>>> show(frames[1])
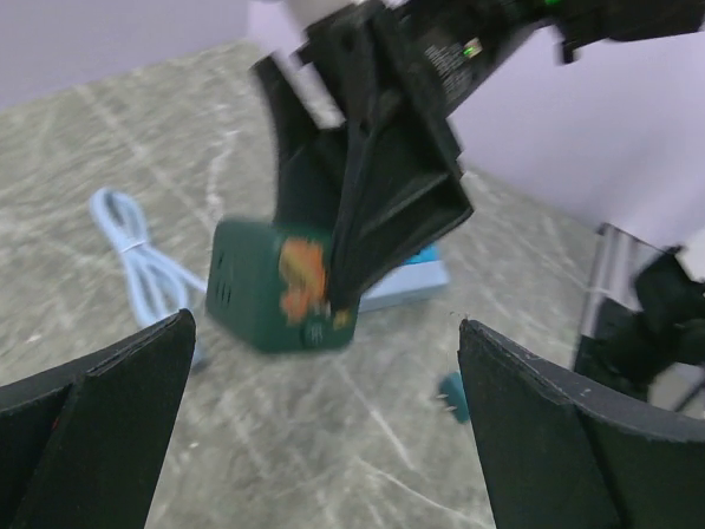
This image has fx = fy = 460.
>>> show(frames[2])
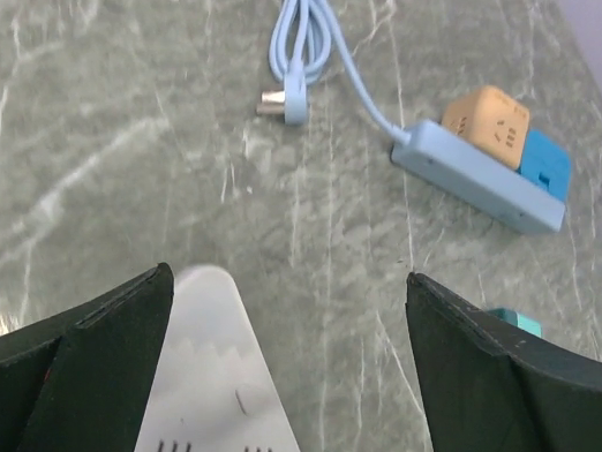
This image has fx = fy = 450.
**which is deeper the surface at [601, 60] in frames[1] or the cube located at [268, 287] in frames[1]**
The surface at [601, 60] in frames[1]

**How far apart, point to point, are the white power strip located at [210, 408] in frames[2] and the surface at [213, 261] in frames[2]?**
3.7 inches

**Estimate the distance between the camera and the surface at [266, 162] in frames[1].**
23.7 inches

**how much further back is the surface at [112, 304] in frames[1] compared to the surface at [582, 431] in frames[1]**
12.9 inches

